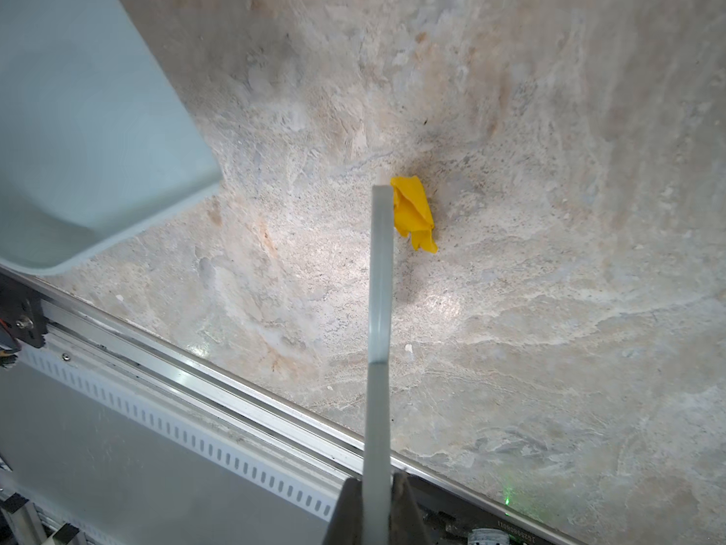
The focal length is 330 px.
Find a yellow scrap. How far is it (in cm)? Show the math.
Pixel: (414, 213)
Edges: (407, 177), (417, 249)
Apparent size = √((417 − 407)² + (249 − 177)²) = 73 px
Actual size ≈ 4.1 cm
Depth = focal length × actual size / apparent size = 330 × 4.1 / 73 = 18.5 cm
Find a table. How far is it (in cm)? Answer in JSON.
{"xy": [625, 297], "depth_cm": 18.7}
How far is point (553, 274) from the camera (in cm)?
19.4
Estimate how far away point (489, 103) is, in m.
0.168
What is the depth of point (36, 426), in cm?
46.8
